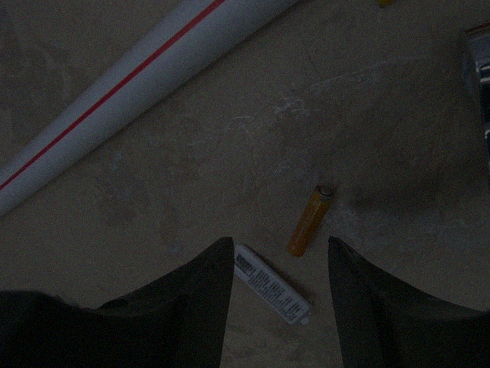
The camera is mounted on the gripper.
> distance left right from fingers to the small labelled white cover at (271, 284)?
Left 0.6 centimetres
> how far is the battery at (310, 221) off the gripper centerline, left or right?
Right 1.5 centimetres
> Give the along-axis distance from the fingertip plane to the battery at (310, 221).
Approximately 1.9 centimetres
